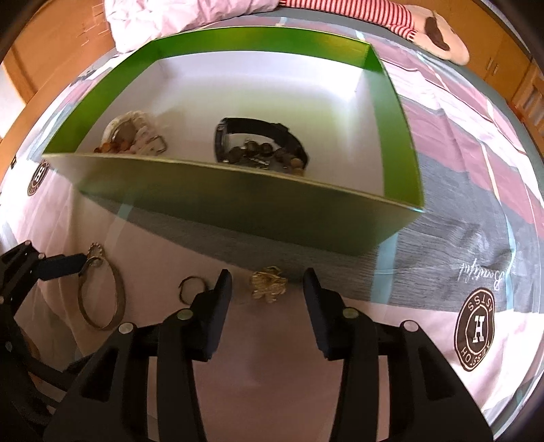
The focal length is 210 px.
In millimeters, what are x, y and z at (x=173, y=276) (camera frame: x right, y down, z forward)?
(-65, 37, 129)

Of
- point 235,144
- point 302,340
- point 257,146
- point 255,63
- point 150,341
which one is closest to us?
point 150,341

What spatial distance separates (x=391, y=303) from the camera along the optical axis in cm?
11.9

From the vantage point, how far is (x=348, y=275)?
0.128 meters

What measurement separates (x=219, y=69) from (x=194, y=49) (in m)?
0.045

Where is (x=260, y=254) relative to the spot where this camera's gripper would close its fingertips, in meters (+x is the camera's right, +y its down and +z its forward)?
(-0.006, -0.015, 0.005)

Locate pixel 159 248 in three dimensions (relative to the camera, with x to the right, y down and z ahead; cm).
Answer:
(-7.9, 1.9, 13.7)

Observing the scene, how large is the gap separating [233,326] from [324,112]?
205 mm

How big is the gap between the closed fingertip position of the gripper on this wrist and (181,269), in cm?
6.1

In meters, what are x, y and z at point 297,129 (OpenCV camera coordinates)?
(0.026, -0.084, 0.177)

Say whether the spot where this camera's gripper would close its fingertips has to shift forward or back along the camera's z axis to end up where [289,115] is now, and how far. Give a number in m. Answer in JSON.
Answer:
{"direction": "forward", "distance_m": 0.056}

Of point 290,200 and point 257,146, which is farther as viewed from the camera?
point 257,146

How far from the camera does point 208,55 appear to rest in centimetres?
19.2

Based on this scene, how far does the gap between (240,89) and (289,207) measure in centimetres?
19.2

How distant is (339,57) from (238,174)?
0.675 ft

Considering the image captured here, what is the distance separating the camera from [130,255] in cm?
13.4

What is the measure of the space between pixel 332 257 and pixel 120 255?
0.160 m

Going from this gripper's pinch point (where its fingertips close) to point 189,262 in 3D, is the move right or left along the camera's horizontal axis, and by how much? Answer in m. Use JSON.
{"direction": "left", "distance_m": 0.054}

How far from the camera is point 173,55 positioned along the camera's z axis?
0.190m

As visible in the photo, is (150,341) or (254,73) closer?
(150,341)

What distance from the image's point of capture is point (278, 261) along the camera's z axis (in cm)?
13.3

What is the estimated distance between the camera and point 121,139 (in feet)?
0.496

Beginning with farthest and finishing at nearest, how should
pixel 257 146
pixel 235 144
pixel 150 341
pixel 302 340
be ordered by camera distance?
pixel 235 144 → pixel 257 146 → pixel 302 340 → pixel 150 341

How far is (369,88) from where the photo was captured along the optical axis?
14.9 centimetres

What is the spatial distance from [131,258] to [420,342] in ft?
0.595

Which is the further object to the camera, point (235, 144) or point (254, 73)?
point (254, 73)

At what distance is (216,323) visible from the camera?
7.9 cm
